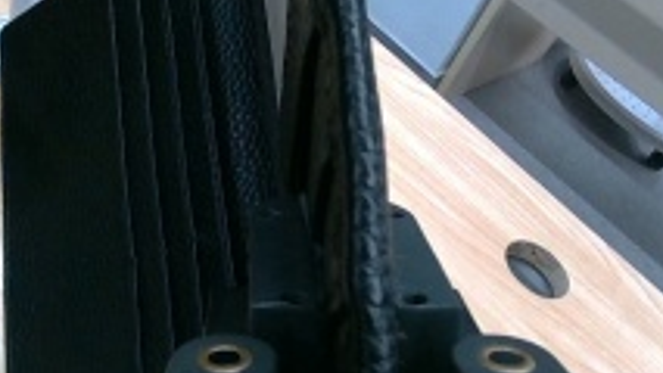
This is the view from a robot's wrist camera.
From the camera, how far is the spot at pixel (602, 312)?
48cm

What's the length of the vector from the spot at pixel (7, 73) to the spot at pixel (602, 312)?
41cm

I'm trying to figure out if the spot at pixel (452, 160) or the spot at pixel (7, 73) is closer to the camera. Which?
the spot at pixel (7, 73)

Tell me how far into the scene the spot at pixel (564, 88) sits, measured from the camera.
194cm

